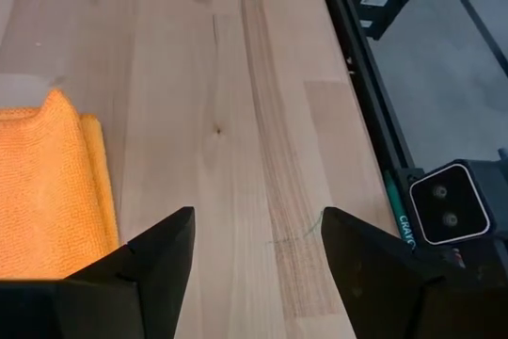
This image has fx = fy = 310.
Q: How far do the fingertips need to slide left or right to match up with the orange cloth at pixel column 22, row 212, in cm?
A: That's 13.2 cm to the left.
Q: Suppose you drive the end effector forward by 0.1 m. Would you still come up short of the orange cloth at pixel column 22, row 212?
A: nope
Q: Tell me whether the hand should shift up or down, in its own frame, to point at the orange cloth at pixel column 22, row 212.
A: You'd move down.
